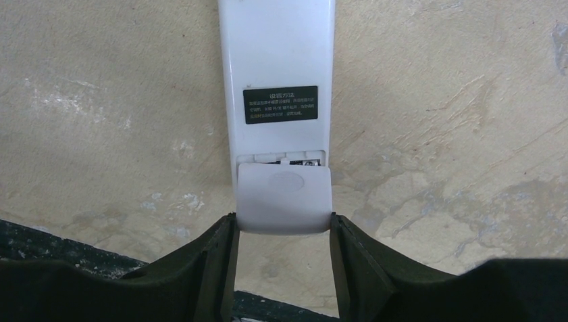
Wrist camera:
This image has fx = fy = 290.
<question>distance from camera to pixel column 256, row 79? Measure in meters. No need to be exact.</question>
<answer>approximately 0.14 meters</answer>
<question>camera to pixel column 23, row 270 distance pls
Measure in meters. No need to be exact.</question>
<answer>approximately 0.03 meters</answer>
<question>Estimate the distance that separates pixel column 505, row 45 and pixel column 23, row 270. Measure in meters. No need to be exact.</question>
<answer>approximately 0.23 meters</answer>
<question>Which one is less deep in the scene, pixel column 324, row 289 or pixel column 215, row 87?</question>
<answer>pixel column 215, row 87</answer>
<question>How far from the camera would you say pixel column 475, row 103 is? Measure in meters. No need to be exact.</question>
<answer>approximately 0.18 meters</answer>
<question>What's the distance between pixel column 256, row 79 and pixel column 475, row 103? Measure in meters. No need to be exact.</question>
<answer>approximately 0.14 meters</answer>
